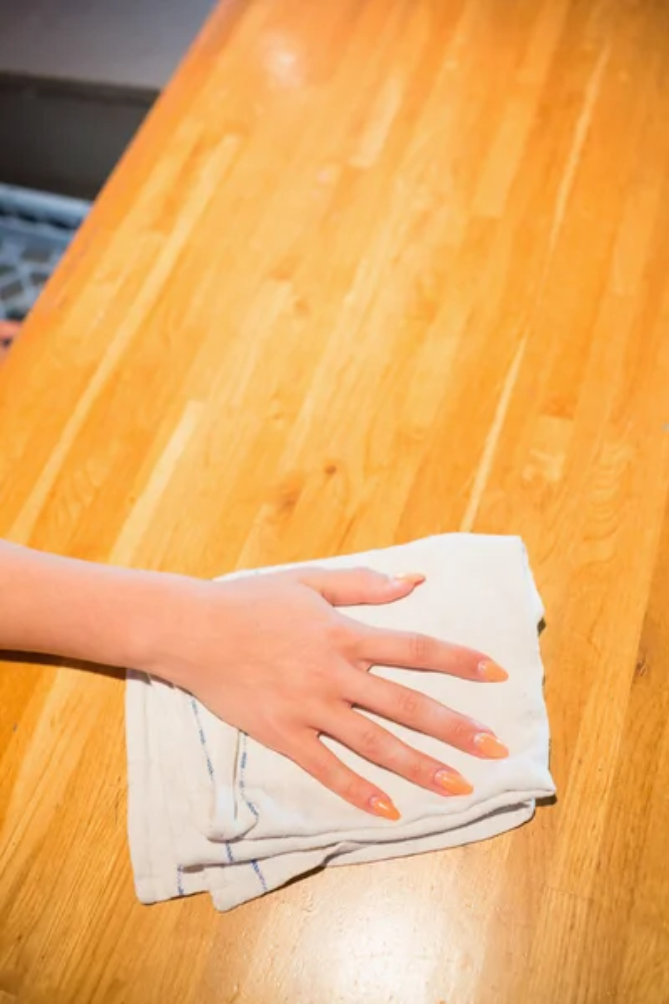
Operator: What is the depth value of the white cloth? Round it.
Robot: About 65 centimetres.
